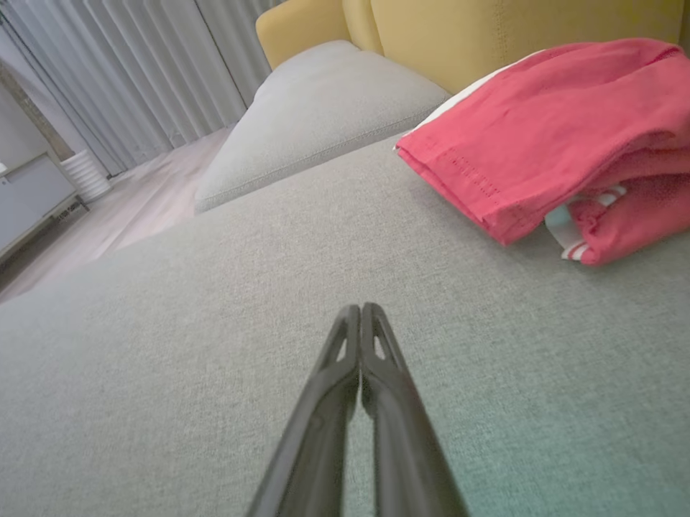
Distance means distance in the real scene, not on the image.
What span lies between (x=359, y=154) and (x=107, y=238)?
2120 mm

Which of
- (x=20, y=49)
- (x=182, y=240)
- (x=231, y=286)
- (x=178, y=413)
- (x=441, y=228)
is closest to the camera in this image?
(x=178, y=413)

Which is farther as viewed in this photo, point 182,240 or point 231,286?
point 182,240

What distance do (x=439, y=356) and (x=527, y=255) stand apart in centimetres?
8.1

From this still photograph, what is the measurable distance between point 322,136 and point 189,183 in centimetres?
195.8

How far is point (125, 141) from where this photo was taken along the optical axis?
12.153 ft

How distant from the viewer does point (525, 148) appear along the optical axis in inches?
7.68

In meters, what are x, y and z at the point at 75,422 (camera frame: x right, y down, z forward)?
(-0.176, 0.107, 0.224)

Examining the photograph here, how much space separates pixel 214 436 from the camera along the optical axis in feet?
0.594

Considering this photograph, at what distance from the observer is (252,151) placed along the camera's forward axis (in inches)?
28.93

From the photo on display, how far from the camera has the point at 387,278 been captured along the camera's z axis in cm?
22.2

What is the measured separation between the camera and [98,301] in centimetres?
34.7

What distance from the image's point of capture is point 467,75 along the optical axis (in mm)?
650

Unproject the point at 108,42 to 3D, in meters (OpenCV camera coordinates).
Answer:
(-2.079, -1.897, 3.245)

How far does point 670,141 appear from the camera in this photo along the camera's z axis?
0.147 m

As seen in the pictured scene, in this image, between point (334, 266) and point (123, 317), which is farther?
point (123, 317)

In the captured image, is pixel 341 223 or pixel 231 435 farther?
pixel 341 223

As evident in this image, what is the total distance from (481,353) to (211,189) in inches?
26.22

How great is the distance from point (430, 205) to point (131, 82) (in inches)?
161.14

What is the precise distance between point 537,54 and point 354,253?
0.192 metres

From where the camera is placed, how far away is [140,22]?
10.478 feet

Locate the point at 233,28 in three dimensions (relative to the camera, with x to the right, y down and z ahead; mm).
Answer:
(-991, -2044, 3307)

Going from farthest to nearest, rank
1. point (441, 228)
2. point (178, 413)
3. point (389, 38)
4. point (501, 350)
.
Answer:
point (389, 38) > point (441, 228) > point (178, 413) > point (501, 350)
